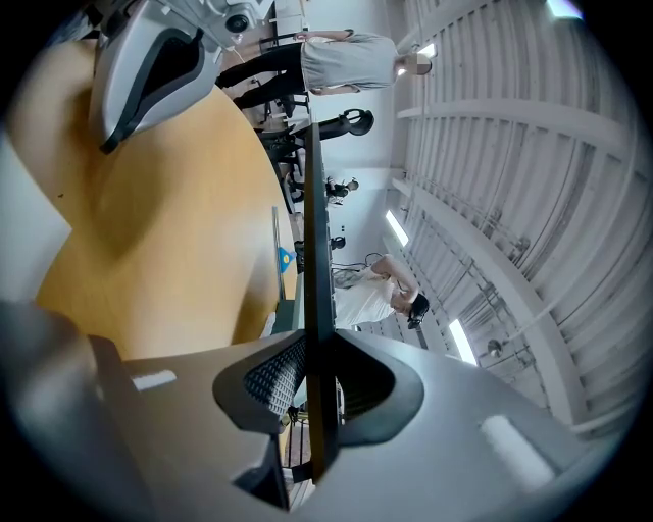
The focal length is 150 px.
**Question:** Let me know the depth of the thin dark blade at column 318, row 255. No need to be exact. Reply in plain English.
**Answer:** The camera depth at the thin dark blade at column 318, row 255 is 0.12 m.

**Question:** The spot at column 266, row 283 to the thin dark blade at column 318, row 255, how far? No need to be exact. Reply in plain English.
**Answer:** The actual distance between the spot at column 266, row 283 and the thin dark blade at column 318, row 255 is close to 0.34 m.

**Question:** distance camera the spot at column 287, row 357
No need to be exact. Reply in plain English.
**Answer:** From the viewpoint of this photo, the spot at column 287, row 357 is 0.08 m away.

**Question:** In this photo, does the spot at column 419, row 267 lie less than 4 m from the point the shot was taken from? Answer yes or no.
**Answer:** Yes.

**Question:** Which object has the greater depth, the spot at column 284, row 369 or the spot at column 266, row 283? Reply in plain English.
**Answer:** Of the spot at column 284, row 369 and the spot at column 266, row 283, the one with the larger depth is the spot at column 266, row 283.

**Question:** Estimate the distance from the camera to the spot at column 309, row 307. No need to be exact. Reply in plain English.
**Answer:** The range from the camera to the spot at column 309, row 307 is 0.11 m.

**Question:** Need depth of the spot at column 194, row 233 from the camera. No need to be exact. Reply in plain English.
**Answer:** The camera's distance to the spot at column 194, row 233 comes out to 0.17 m.

